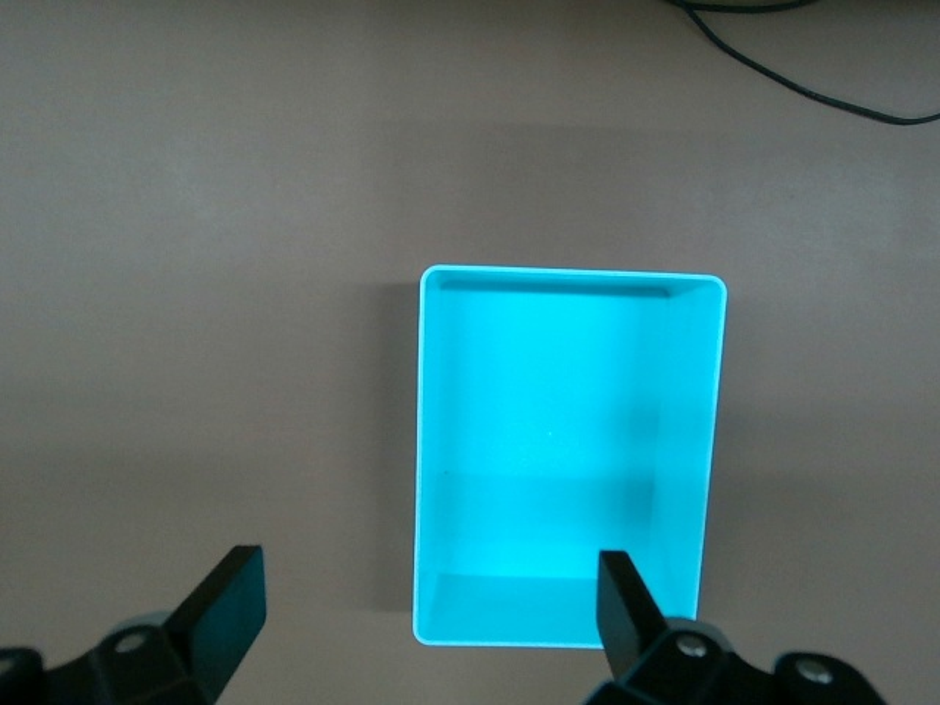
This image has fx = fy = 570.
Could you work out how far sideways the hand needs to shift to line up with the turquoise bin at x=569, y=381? About 10.8 cm right, I think.
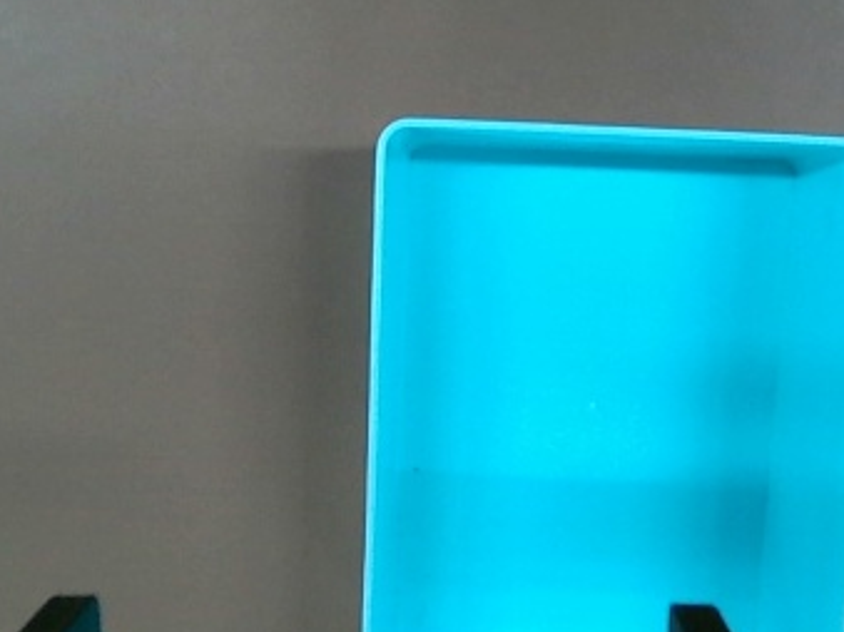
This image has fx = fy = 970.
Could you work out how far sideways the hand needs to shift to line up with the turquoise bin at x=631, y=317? About 11.5 cm right, I think.
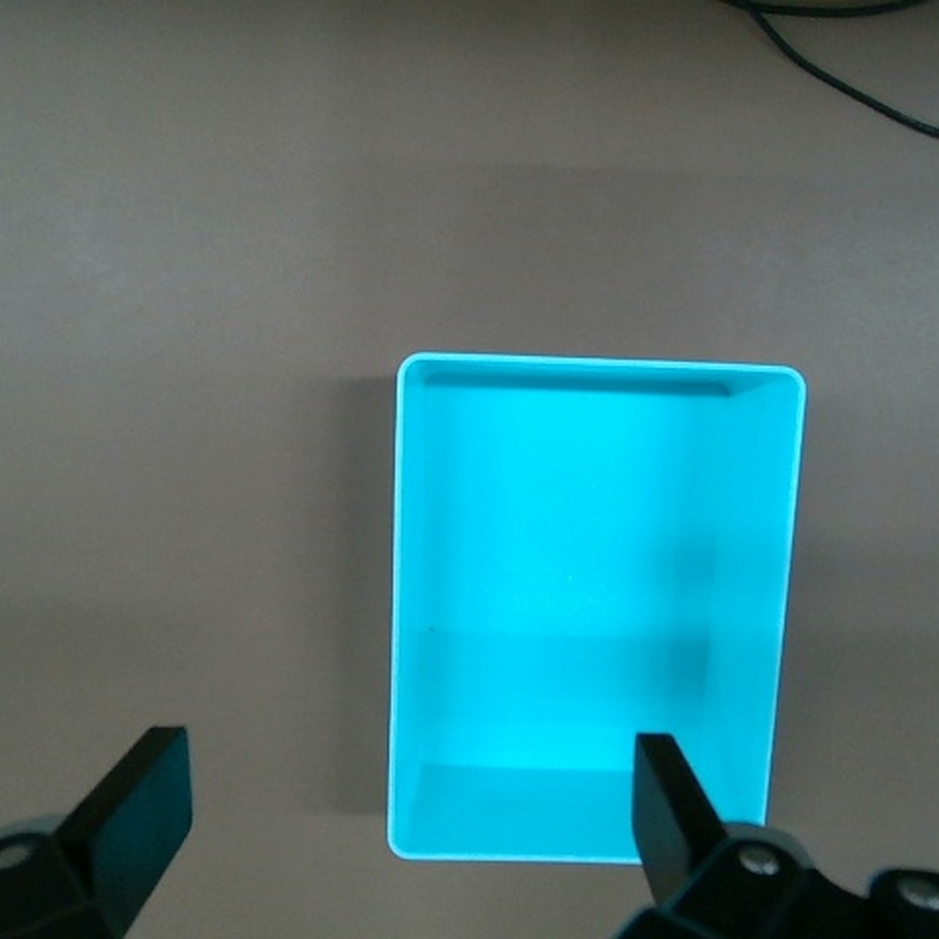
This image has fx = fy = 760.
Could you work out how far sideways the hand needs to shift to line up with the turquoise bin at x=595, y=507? About 10.8 cm right, I think.
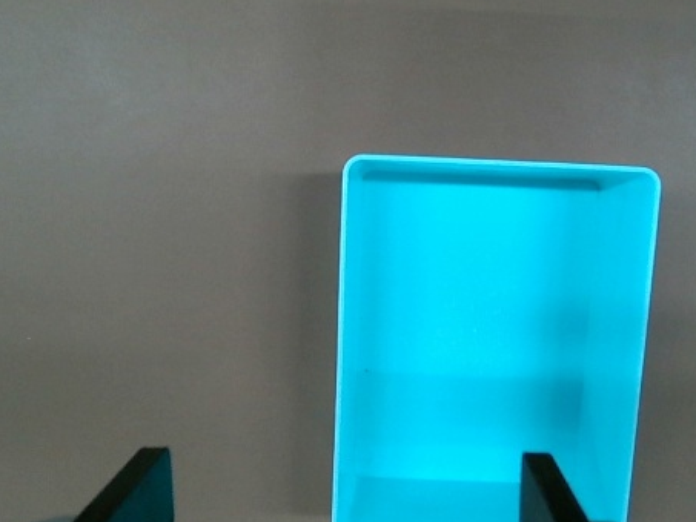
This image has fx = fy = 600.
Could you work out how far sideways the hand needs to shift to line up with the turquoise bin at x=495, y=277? About 11.3 cm right, I think.
